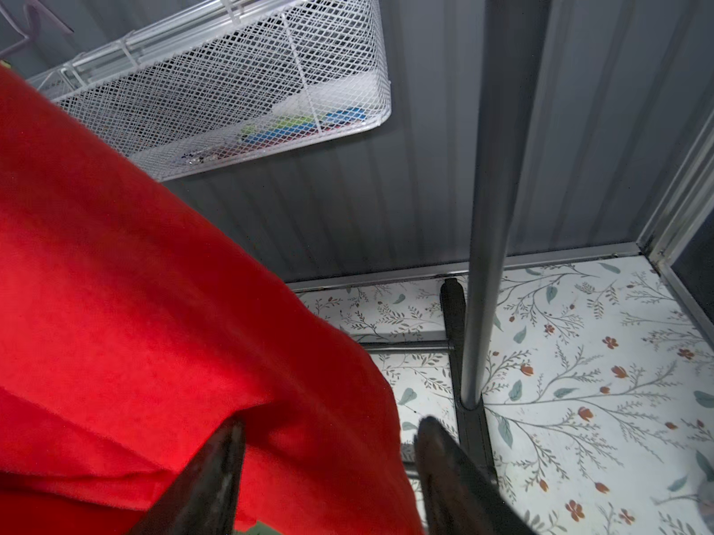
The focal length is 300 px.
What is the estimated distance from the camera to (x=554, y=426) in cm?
40.7

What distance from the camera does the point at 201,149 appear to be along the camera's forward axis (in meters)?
0.337

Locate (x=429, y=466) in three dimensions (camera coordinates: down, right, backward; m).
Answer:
(0.053, 0.020, -0.088)

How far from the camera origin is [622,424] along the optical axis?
1.294 ft

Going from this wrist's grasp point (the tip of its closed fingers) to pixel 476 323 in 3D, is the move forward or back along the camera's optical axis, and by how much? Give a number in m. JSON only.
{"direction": "forward", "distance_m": 0.164}

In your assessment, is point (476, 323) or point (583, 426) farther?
point (583, 426)

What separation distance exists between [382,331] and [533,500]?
0.278 meters

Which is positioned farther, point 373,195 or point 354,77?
point 373,195

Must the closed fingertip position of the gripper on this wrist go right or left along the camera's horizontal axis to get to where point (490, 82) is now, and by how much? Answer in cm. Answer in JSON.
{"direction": "right", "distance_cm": 6.4}

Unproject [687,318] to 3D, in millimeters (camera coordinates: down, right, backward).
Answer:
(65, 450, -451)

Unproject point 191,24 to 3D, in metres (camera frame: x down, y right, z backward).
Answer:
(-0.254, -0.186, -0.318)

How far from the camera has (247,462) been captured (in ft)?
0.287

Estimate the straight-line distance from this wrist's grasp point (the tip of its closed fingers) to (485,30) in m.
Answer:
0.152

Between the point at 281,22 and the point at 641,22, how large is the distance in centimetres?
37.1

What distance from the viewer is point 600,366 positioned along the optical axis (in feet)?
1.433

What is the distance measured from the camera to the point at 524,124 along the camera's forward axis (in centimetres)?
14.1

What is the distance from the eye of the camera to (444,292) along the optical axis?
52.8cm

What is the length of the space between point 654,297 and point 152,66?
740 millimetres

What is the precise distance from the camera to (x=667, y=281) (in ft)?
1.610

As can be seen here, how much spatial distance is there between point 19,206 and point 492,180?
183mm

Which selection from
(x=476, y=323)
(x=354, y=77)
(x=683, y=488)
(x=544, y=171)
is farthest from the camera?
(x=544, y=171)

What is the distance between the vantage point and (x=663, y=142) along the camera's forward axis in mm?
428

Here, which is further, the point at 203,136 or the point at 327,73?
the point at 203,136

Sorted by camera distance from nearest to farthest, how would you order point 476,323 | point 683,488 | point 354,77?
point 476,323, point 354,77, point 683,488

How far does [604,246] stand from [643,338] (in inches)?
6.52

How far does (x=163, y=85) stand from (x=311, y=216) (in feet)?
0.907

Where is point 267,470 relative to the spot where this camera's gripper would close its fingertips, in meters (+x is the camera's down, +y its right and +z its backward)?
(0.008, -0.020, 0.007)
